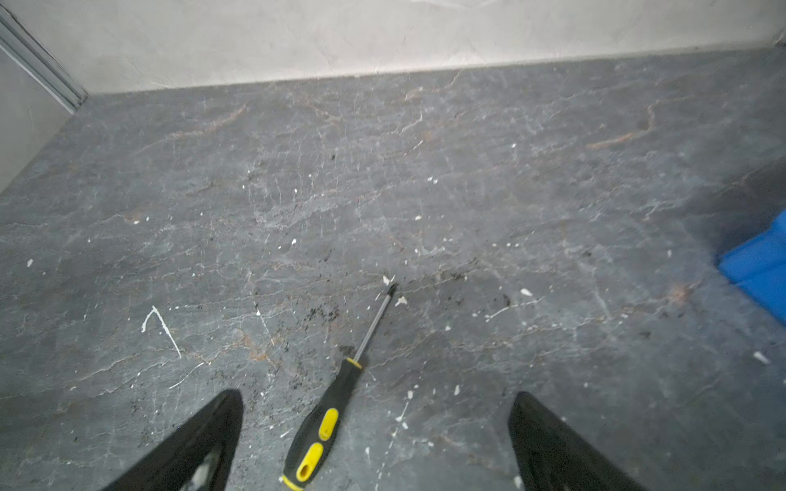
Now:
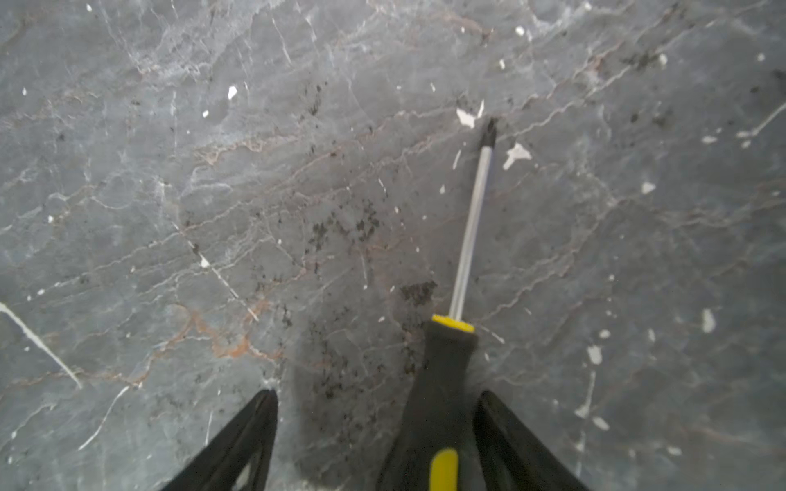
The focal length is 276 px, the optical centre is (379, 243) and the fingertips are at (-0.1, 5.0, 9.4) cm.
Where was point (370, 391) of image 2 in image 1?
[313, 389]
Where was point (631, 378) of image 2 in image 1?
[421, 408]
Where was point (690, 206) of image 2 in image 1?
[461, 340]
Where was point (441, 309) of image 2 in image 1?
[351, 357]
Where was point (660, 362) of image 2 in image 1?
[434, 404]
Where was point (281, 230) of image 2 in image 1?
[296, 307]
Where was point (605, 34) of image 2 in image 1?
[447, 262]
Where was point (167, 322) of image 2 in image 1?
[232, 336]
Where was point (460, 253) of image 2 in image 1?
[367, 336]
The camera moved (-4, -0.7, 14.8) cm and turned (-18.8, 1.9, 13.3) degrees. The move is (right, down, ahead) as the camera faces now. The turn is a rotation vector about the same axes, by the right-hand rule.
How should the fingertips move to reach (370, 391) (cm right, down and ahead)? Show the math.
In image 1: (313, 389)
Lens distortion: small, but non-square pixels can throw off triangulation
Depth ≈ 10.3 cm
Right of the camera ≈ -0.3 cm
Down from the camera ≈ 5.2 cm
From the fingertips = (right, down, depth) - fingertips = (-0.3, 5.2, 10.3) - (-0.1, 5.0, 9.4) = (-0.2, 0.2, 0.9) cm
Is that point where the fingertips would close? maybe
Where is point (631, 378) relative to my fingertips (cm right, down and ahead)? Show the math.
In image 1: (421, 408)
Lens distortion: small
Corrected for the turn = (421, 408) rotated by (18.8, -1.9, -13.3) degrees = (430, 291)
Parallax in x = 430 - 631 = -201 px
Pixels from centre = 430 - 379 = 51 px
Depth = (focal length * move right - pixels from centre * move ahead) / parallax = (276 * (-4) - 51 * 14.8) / (-201) = (-1104 - 754.8) / (-201) = -1858.8 / (-201) = 9.2 cm
Right of the camera ≈ 8.5 cm
Down from the camera ≈ 4.3 cm
From the fingertips = (right, down, depth) - fingertips = (8.5, 4.3, 9.2) - (-0.1, 5.0, 9.4) = (8.6, -0.7, -0.2) cm
Is that point where the fingertips would close? no
